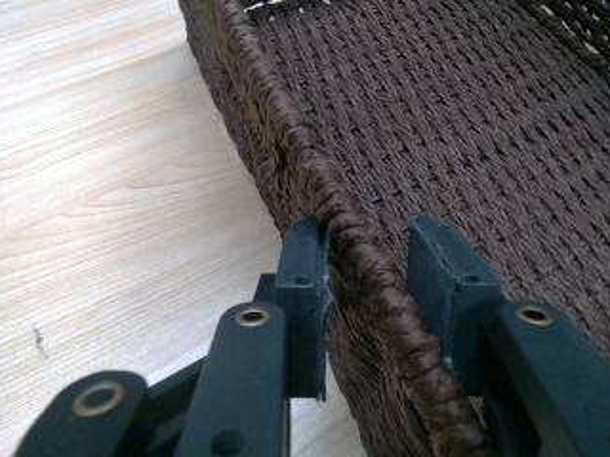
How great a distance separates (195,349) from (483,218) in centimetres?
15.5

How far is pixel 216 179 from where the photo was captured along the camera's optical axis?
0.238 meters

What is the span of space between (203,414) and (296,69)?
0.248 metres

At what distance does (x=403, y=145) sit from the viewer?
0.234 metres

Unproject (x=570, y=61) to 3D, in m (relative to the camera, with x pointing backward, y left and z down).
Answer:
(-0.269, -0.180, -0.113)

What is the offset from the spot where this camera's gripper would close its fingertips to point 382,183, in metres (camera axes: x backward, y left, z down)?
(-0.108, -0.026, -0.030)

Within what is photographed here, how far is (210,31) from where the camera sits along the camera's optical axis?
7.93 inches

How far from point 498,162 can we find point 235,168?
150 mm

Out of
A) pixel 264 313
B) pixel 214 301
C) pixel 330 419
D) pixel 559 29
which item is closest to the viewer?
pixel 264 313

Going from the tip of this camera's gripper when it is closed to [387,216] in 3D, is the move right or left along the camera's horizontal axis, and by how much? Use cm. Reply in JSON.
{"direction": "right", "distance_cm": 2.7}

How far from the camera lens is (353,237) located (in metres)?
0.091

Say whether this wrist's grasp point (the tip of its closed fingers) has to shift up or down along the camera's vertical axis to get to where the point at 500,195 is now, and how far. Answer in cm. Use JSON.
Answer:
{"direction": "up", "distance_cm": 2.4}

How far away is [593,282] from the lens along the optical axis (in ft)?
0.624

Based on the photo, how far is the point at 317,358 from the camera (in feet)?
0.256

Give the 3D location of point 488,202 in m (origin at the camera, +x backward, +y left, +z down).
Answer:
(-0.214, -0.097, -0.014)

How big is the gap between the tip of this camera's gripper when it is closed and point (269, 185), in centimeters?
9.2

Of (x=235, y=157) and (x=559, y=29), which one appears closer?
(x=235, y=157)

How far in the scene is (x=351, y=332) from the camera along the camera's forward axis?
0.368ft

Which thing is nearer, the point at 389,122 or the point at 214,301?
the point at 214,301

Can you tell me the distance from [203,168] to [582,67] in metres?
0.257

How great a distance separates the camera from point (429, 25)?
0.288 meters

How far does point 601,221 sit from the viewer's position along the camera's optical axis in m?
0.207

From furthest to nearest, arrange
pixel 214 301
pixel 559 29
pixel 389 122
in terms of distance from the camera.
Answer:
pixel 559 29 > pixel 389 122 > pixel 214 301

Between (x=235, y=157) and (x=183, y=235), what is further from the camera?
(x=235, y=157)

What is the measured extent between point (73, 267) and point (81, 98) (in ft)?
0.411

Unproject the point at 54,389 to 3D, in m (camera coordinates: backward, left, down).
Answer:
(-0.181, 0.108, 0.069)

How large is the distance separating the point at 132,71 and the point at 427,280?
0.273 m
